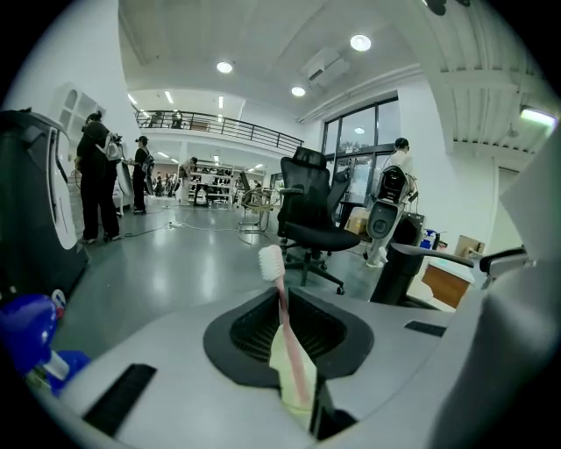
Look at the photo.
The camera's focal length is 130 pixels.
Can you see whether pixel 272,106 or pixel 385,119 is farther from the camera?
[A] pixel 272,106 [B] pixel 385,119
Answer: A
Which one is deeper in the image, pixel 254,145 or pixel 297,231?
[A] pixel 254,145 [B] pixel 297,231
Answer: A
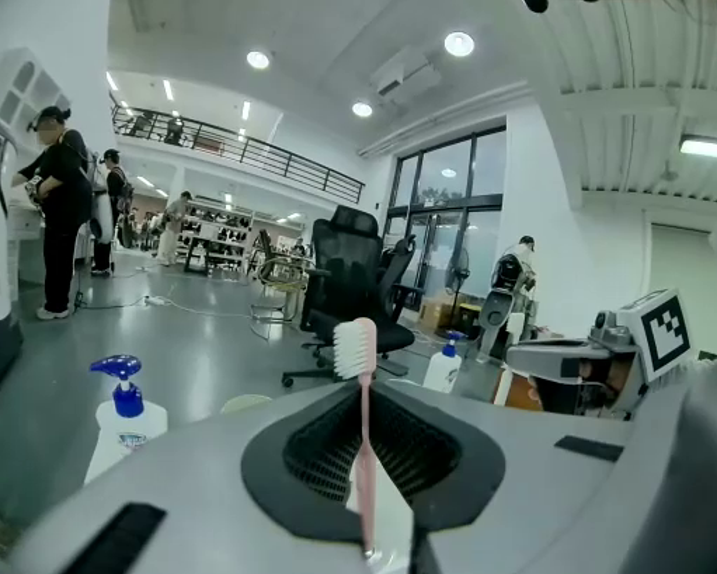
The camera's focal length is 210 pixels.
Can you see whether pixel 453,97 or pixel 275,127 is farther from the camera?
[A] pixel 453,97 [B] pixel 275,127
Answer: B
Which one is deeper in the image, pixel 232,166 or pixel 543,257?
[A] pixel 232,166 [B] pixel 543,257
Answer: A
